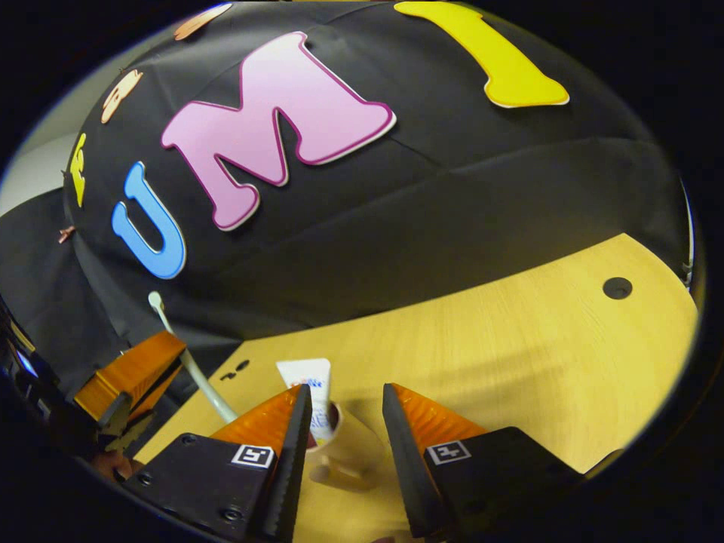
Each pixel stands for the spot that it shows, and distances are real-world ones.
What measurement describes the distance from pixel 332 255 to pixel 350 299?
0.127 meters

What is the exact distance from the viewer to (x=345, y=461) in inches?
5.97

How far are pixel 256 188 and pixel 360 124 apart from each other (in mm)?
199

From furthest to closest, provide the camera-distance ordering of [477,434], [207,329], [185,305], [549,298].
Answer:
[207,329] > [185,305] > [549,298] > [477,434]

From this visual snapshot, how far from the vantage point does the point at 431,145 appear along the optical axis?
0.276 meters

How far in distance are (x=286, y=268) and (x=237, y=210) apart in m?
0.154

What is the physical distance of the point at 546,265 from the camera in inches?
14.37

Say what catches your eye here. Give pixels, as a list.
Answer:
- cup (340, 445)

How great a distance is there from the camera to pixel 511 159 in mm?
260

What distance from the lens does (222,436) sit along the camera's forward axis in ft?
0.219

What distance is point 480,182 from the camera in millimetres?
295

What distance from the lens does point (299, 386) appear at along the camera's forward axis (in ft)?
0.431

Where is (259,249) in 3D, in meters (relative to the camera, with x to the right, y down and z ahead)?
(-0.189, -0.048, 0.419)

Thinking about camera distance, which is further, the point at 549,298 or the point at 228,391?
the point at 228,391

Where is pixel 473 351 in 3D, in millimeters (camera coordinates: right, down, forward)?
(156, 123, 294)

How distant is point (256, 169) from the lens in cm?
32.2

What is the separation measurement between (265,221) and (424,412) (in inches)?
15.20
